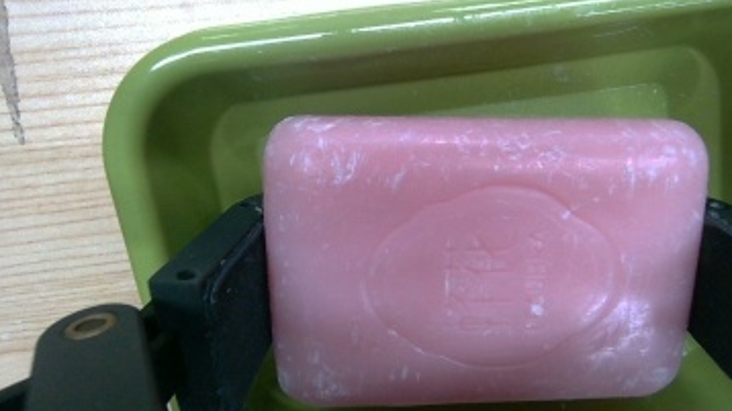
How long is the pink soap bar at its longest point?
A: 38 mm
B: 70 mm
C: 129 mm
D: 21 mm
B

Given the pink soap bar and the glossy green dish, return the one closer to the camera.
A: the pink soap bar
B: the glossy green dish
A

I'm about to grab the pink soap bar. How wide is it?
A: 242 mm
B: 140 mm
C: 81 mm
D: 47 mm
D

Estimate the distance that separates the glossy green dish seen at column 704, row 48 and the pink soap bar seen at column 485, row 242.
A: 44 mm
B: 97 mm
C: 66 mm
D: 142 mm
C

